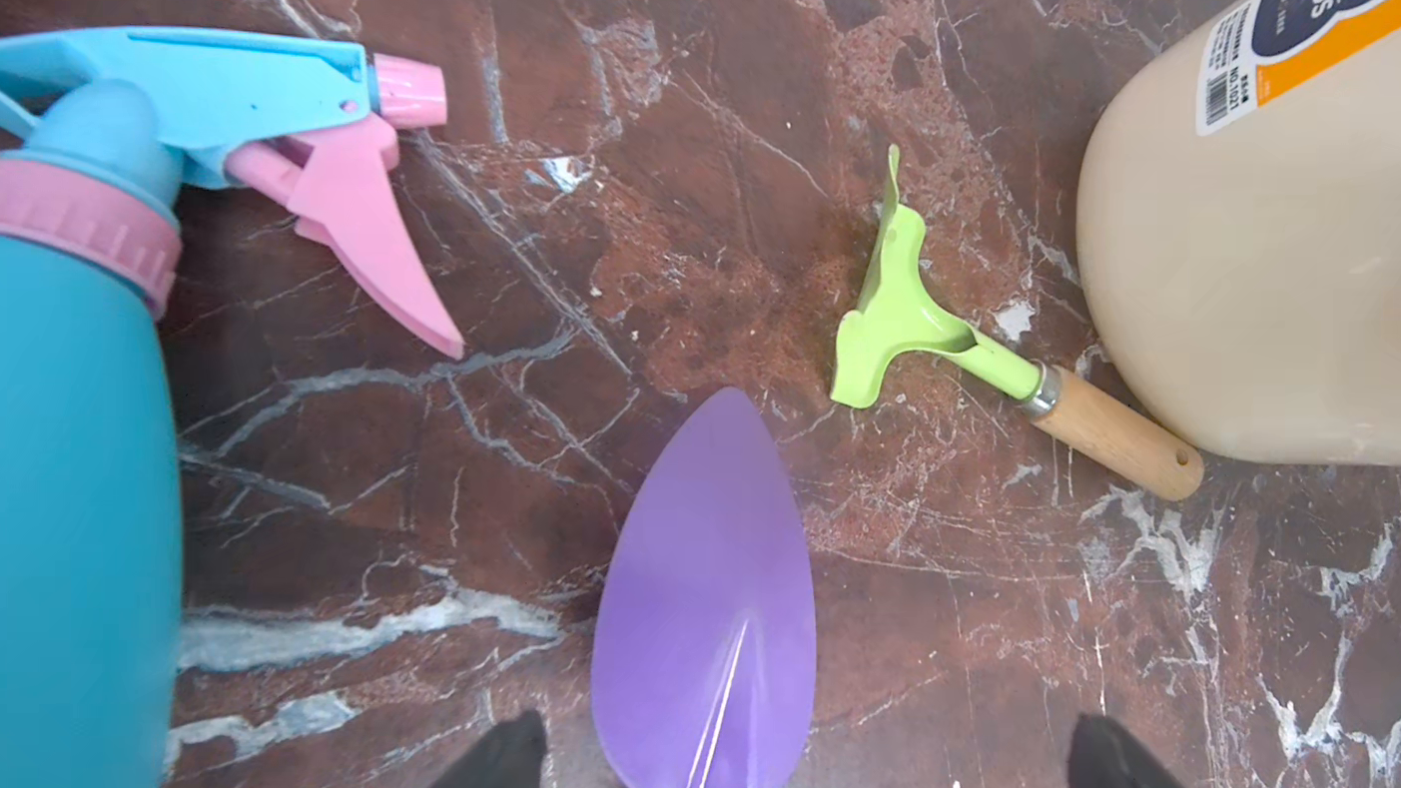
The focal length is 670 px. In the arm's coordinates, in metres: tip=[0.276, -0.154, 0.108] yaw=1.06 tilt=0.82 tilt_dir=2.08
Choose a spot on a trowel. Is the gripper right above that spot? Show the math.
Trowel: at (703, 608)
Going straight down, the gripper lands at: (654, 663)
Offset right in the picture ≈ 0.012 m
Offset up in the picture ≈ 0.010 m
Picture right, in the arm's axes = (cos(yaw), sin(yaw)) = (cos(1.06), sin(1.06)) = (0.489, 0.872)
Picture up, in the arm's axes = (-sin(yaw), cos(yaw)) = (-0.872, 0.489)
Move = offset right * picture right + offset up * picture up = 0.012 * (0.489, 0.872) + 0.010 * (-0.872, 0.489) = (-0.003, 0.015) m
Target = tip + move = (0.276, -0.154) + (-0.003, 0.015) = (0.273, -0.139) m
Length of the move = sqrt((-0.003)^2 + 0.015^2) = 0.015 m
Lined up (within 0.02 m)? 0.015 < 0.02, so yes
